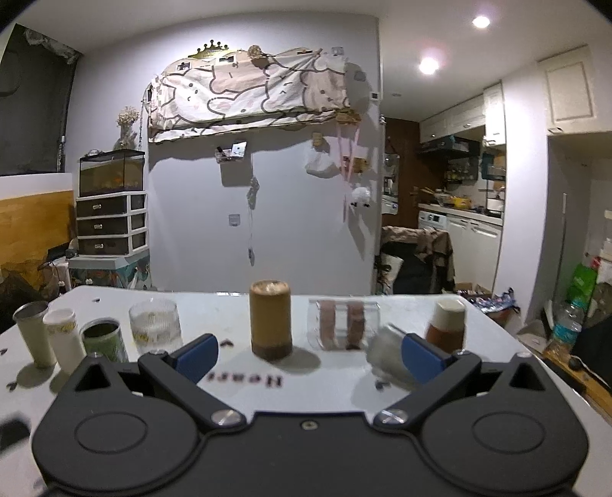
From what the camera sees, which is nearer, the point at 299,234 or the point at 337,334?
the point at 337,334

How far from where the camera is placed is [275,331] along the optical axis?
44.2cm

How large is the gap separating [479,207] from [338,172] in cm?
198.3

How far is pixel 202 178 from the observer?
1.191 meters

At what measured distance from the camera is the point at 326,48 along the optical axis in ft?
3.423

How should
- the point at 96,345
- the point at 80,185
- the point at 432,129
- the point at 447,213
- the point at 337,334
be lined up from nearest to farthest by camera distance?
the point at 96,345 → the point at 337,334 → the point at 80,185 → the point at 447,213 → the point at 432,129

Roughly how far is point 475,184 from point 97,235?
3.206 meters

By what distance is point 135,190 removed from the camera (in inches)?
42.92

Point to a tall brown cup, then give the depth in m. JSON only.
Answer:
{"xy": [270, 319], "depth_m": 0.436}

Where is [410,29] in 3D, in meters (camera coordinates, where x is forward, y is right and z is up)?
(1.072, 0.527, 1.276)

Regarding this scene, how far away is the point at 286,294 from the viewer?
0.438m

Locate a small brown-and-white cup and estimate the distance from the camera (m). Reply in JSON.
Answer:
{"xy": [446, 325], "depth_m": 0.405}

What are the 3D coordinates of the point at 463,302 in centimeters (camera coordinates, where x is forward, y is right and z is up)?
(68.7, 40.7, -9.9)

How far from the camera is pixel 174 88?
3.405 ft

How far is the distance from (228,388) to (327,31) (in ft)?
4.800

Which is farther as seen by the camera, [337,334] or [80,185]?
[80,185]

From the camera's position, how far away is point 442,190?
10.236ft

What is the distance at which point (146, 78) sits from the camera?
1027 millimetres

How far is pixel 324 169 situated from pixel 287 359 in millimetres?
948
